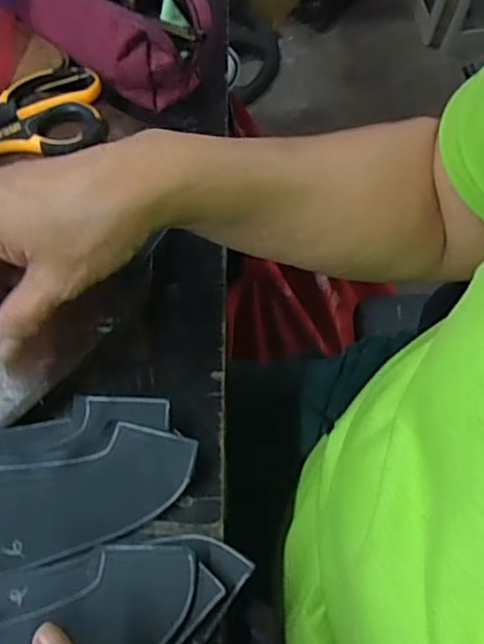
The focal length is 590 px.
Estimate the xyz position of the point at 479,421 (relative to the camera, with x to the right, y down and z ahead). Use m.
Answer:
(0.081, 0.035, 0.212)

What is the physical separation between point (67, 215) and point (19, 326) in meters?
0.067

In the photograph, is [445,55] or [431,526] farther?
[445,55]

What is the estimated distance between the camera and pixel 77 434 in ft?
1.022

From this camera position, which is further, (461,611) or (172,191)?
(172,191)

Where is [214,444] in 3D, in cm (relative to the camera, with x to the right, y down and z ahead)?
(-1.6, 7.0, 33.1)

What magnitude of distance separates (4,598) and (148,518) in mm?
80

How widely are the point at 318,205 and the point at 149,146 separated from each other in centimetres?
9.4

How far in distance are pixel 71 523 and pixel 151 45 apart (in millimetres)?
326

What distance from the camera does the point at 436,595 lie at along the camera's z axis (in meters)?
0.230

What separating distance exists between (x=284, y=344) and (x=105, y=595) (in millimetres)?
645

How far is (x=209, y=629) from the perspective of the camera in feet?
0.916

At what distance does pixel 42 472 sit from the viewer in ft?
0.997

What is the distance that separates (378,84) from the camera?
1568 millimetres

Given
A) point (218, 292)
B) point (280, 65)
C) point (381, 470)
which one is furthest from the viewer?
point (280, 65)

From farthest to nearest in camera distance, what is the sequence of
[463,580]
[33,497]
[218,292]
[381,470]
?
[218,292], [33,497], [381,470], [463,580]

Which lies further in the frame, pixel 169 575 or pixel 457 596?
pixel 169 575

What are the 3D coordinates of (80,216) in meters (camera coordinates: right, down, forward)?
(-0.072, -0.046, 0.256)

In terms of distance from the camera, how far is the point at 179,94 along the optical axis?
0.456 meters

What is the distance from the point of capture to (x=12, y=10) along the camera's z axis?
468 millimetres

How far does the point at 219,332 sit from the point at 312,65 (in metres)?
1.389

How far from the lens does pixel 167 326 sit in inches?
14.61

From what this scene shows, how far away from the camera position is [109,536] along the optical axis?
0.988ft
